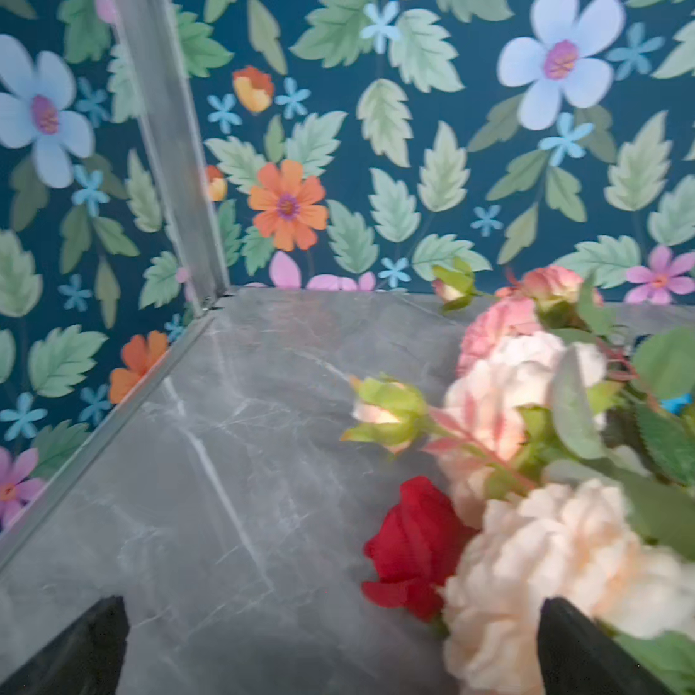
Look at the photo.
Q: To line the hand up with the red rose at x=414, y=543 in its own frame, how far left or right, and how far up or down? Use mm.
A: Move the gripper 32 mm to the right and 38 mm down.
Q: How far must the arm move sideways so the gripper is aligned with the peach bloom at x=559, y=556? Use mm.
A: About 59 mm to the right.
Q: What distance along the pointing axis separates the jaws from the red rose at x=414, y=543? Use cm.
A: Looks like 5.9 cm.
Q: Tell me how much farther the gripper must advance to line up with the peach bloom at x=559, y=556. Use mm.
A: About 17 mm, forward only.
